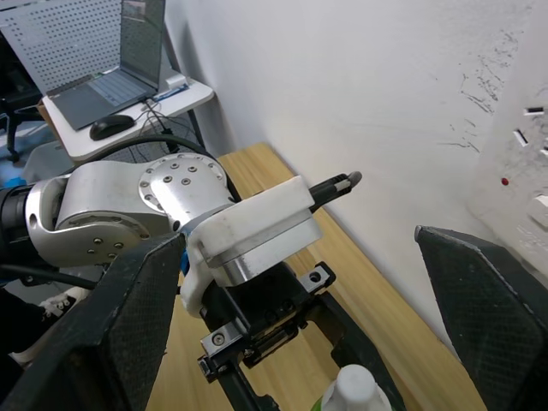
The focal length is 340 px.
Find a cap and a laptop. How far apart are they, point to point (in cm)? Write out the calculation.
Cap: pixel (351, 395), depth ≈ 10.7 cm
Laptop: pixel (112, 86), depth ≈ 94.2 cm
Gap in the image plane ≈ 62.6 cm
Depth gap = 94.2 - 10.7 = 83.5 cm
Distance = √(gap in the image plane² + depth gap²) = √(62.6² + 83.5²) = 104.4 cm
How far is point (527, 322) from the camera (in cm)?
6.1
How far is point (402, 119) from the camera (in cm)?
27.0
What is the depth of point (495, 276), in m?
0.07
